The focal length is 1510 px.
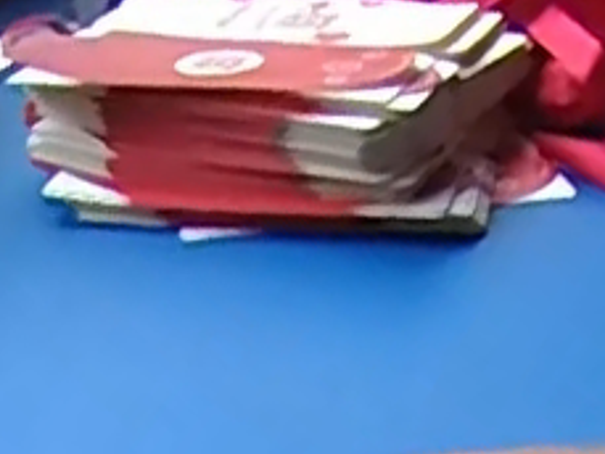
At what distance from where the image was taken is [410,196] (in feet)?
1.990

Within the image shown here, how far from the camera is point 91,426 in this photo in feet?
2.096

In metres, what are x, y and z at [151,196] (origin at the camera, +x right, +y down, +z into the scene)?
(-0.062, -0.012, 0.629)

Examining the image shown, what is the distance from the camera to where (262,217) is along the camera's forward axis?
1.986ft

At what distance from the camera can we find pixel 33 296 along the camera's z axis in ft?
2.060

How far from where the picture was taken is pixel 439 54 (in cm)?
65.5

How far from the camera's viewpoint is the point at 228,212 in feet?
2.001

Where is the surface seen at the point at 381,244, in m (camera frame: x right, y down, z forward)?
(0.032, 0.007, 0.602)

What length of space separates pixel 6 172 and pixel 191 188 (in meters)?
0.086

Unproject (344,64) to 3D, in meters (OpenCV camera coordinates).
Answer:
(0.018, -0.068, 0.633)

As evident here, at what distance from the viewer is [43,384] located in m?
0.633

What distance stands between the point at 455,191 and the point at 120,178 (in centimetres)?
14.0

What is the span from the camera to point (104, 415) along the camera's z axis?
2.091 ft

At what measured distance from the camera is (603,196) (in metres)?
0.627

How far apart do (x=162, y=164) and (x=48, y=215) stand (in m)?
0.051
